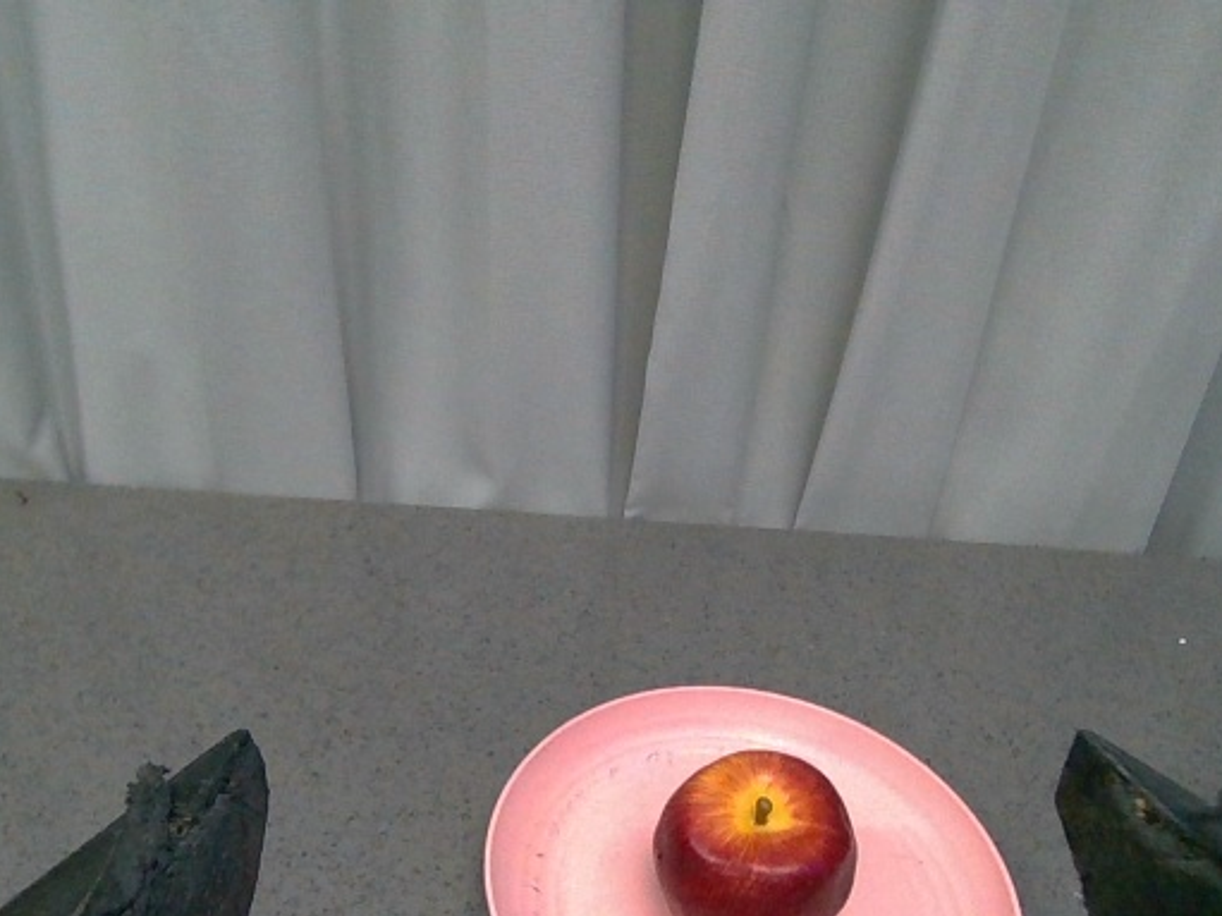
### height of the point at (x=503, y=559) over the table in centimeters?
0.0 cm

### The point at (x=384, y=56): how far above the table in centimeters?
29.7 cm

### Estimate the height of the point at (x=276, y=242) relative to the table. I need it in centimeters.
18.9 cm

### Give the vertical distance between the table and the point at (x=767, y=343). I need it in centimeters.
14.1 cm

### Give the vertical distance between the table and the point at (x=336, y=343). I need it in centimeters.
12.0 cm

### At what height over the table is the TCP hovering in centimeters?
27.9 cm

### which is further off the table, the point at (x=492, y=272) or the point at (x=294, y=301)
the point at (x=492, y=272)

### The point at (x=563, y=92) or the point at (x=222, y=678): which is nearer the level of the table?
the point at (x=222, y=678)

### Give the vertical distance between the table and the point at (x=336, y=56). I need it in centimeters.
29.5 cm

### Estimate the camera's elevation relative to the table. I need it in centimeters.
34.9 cm

